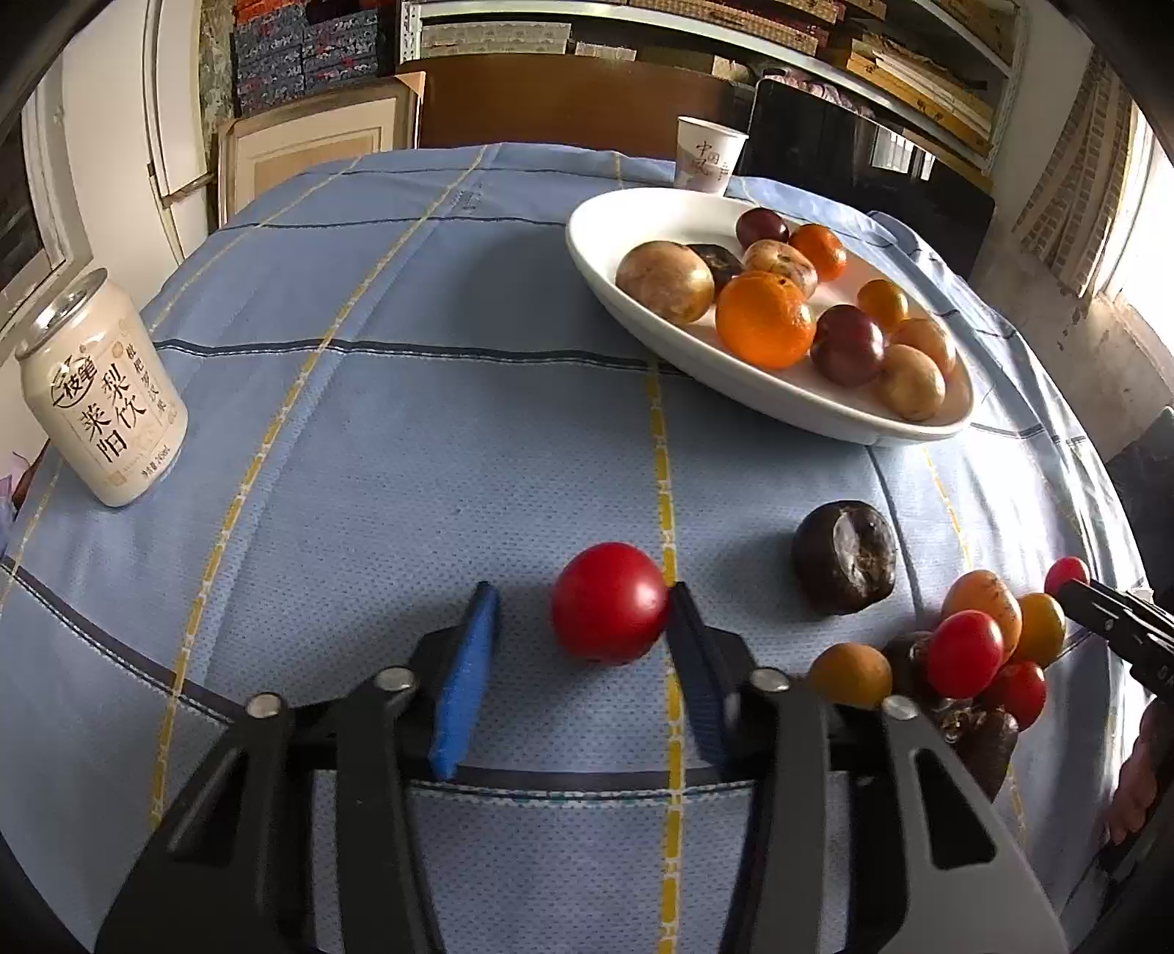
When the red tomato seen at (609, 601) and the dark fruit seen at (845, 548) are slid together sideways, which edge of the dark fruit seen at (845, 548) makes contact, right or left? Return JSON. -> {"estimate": "left"}
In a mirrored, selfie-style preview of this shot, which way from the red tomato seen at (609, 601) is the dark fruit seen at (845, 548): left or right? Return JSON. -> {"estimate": "left"}
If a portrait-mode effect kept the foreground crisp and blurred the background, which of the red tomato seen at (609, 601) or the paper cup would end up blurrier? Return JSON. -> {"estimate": "the paper cup"}
